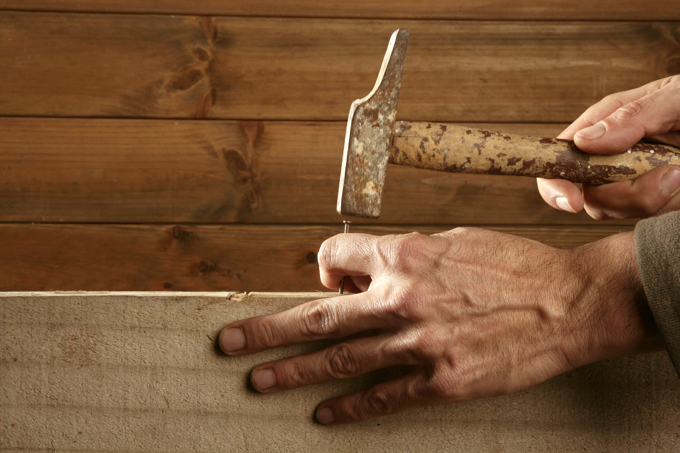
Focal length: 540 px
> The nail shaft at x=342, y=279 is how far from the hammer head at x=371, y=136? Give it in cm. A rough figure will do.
8 centimetres
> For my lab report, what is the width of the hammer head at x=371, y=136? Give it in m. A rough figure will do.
0.02 metres
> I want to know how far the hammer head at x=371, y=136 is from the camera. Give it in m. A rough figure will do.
0.28 metres
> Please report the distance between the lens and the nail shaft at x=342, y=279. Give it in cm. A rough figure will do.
28 centimetres
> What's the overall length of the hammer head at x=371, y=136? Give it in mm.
97 millimetres
